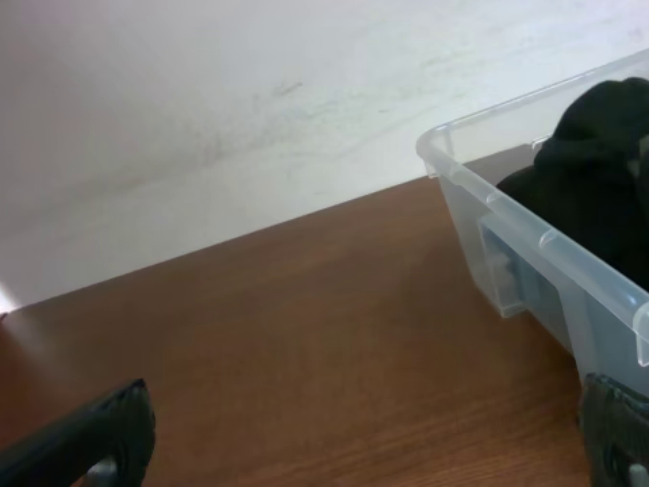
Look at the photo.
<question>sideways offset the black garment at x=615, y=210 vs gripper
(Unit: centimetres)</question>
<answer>12.4 right</answer>
